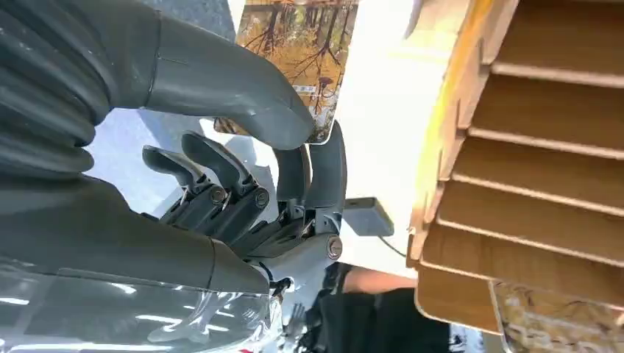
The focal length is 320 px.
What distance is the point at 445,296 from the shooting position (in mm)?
201

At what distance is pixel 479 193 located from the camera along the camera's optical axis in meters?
0.18

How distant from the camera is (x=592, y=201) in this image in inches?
5.99

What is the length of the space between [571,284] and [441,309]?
71mm

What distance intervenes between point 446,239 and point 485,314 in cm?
5.1

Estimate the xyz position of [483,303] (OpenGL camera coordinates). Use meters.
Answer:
(0.106, -0.077, -0.196)

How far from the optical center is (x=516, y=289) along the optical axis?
179mm

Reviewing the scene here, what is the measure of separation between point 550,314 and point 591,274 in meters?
0.04

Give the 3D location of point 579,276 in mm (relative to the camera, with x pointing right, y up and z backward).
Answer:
(151, -55, -178)

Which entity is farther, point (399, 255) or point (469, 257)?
point (399, 255)

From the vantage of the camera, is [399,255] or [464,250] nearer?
[464,250]

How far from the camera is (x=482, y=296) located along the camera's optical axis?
19.8 centimetres

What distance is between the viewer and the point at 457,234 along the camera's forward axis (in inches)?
7.75

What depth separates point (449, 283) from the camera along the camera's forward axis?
205mm

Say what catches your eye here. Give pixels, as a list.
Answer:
- card (298, 59)

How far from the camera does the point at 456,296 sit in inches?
7.88
